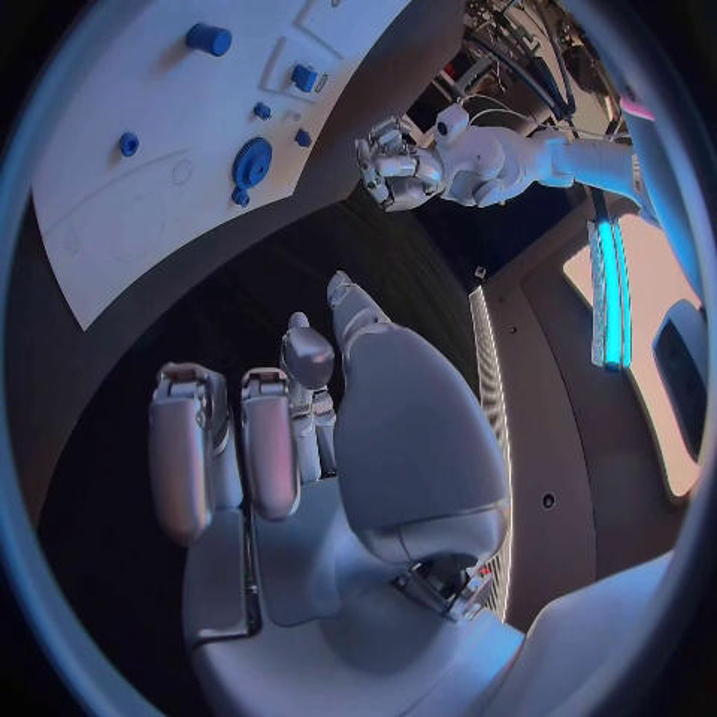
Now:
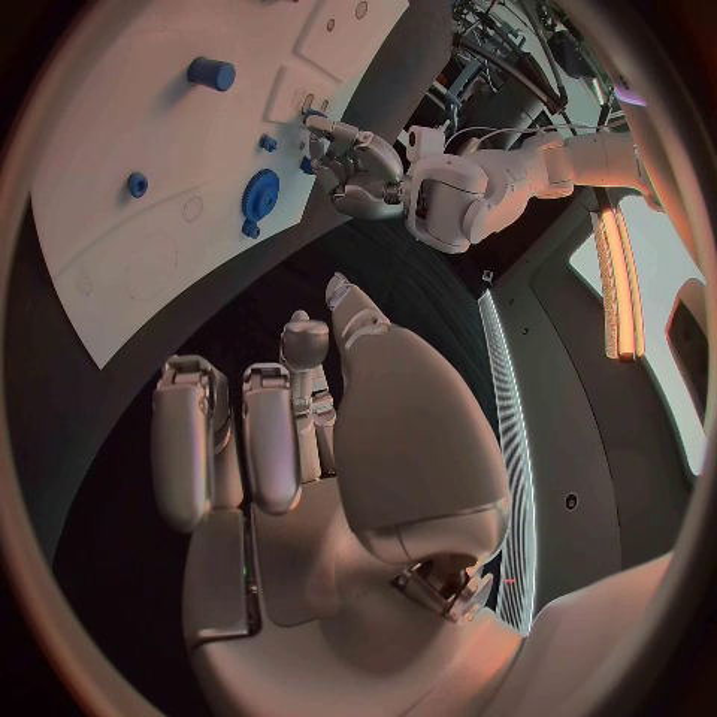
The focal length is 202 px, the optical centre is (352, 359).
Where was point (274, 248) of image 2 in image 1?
[263, 219]
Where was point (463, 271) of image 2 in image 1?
[457, 264]
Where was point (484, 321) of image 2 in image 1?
[474, 317]
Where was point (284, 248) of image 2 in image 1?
[275, 221]
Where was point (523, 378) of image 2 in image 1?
[508, 377]
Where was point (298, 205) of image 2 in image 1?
[290, 177]
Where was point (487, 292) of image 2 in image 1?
[479, 288]
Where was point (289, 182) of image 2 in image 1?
[282, 153]
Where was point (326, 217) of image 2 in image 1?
[320, 193]
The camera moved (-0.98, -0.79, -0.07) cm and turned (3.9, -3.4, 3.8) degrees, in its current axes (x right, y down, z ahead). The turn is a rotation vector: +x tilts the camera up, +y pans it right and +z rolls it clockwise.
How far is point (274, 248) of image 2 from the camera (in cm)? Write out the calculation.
Match in image 1: (263, 219)
Lens distortion: too large to triangulate
Depth by eye ≈ 38.4 cm
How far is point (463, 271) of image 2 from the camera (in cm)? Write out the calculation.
Match in image 1: (457, 264)
Lens distortion: too large to triangulate
Depth by eye ≈ 247.6 cm
